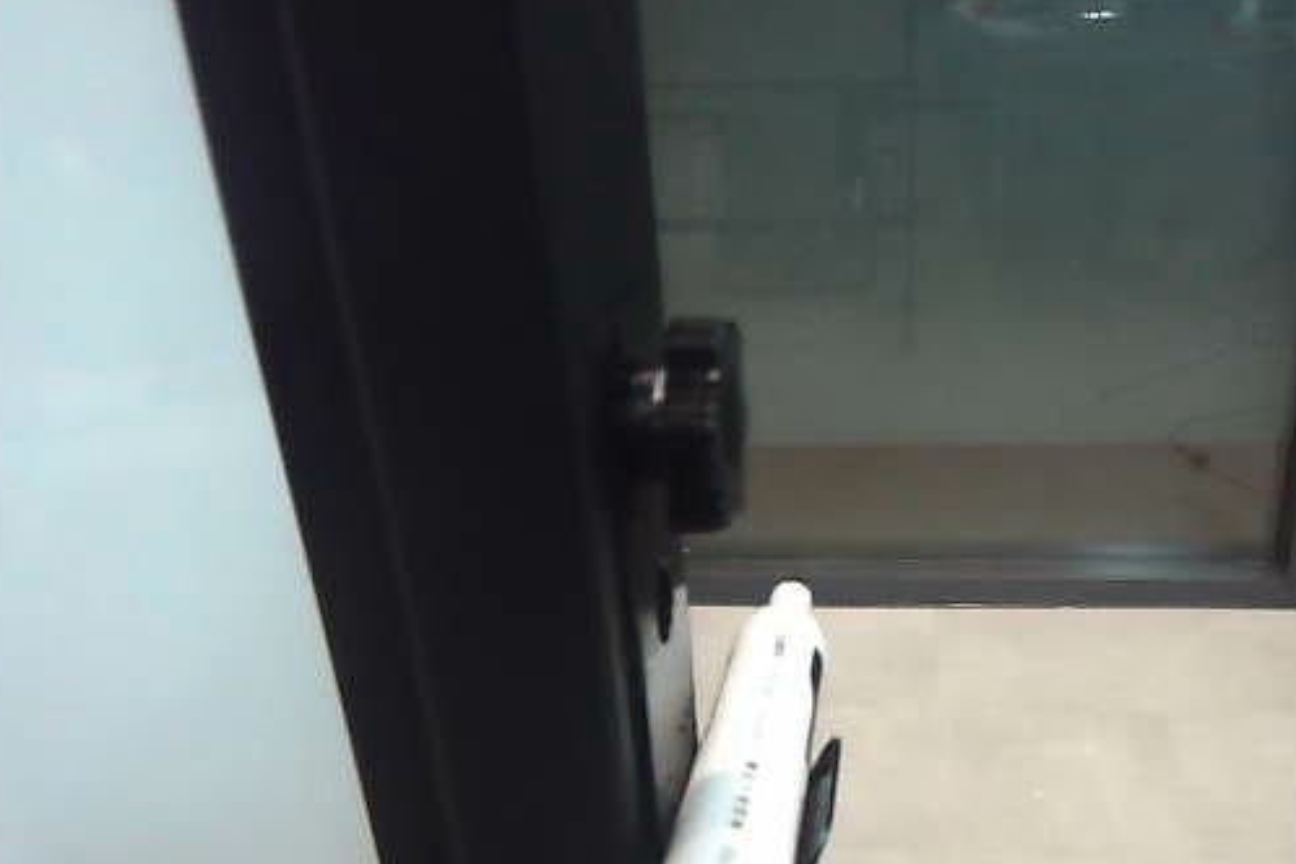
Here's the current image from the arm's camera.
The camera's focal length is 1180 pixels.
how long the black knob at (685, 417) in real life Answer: About 2.1 centimeters.
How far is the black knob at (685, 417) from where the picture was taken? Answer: Roughly 11.4 centimeters.
